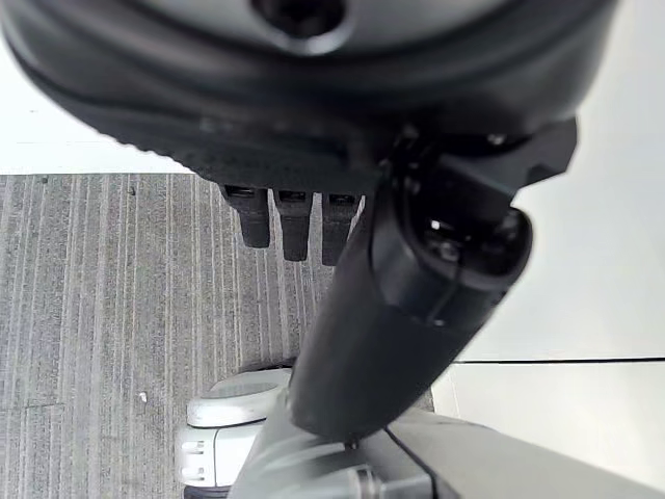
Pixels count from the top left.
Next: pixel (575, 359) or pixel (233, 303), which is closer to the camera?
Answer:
pixel (575, 359)
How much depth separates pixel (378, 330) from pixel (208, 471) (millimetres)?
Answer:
209
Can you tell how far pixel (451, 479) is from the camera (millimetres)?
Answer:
74
